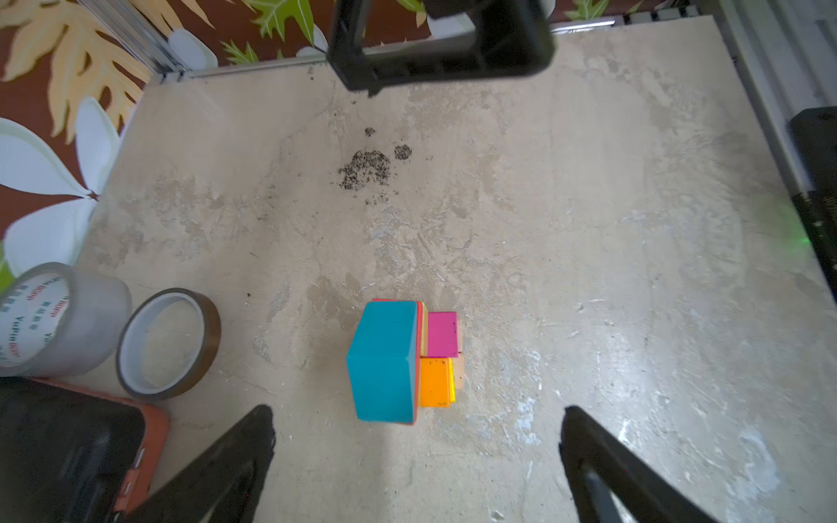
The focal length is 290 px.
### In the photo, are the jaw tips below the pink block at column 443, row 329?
yes

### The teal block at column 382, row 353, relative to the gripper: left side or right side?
left

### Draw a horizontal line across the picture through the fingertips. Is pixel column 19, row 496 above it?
no

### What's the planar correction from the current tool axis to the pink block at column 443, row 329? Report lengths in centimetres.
2.0 centimetres to the right, then 4.6 centimetres down

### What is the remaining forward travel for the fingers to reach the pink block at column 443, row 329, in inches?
approx. 4.0 inches

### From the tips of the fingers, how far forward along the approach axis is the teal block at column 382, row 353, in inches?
approx. 1.7 inches

